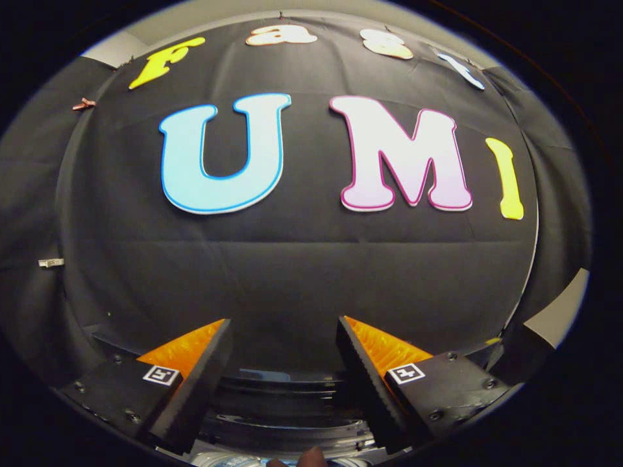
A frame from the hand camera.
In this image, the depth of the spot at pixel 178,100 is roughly 38.6 centimetres.
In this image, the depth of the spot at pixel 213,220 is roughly 41.9 centimetres.
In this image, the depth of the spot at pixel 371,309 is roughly 44.7 centimetres.
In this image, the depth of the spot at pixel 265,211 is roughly 42.3 centimetres.
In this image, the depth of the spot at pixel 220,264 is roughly 42.6 centimetres.
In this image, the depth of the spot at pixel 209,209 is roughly 41.6 centimetres.
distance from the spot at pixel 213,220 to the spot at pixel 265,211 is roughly 11.5 centimetres
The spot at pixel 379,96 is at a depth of 41.4 centimetres.
